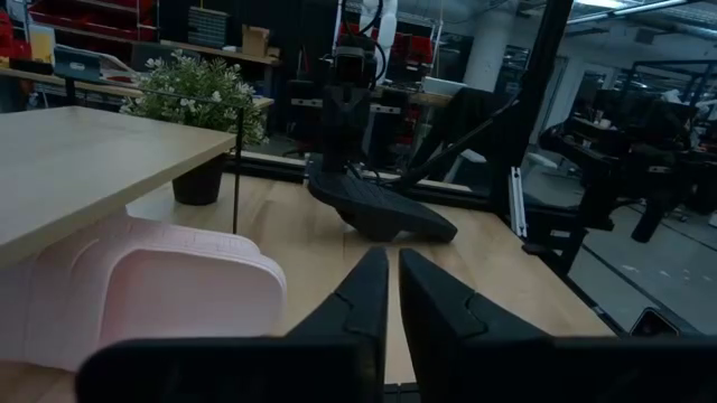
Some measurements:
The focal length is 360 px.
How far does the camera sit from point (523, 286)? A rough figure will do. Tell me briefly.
Looks like 518 mm.
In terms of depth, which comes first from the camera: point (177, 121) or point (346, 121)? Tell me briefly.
Looks like point (177, 121).
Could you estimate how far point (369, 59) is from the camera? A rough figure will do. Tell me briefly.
Looks like 579 mm.
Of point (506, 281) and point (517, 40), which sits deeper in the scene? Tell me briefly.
I think point (517, 40).
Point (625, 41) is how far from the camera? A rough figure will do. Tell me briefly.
4325 mm or so.
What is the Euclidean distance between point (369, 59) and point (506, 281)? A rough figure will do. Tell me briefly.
~400 mm
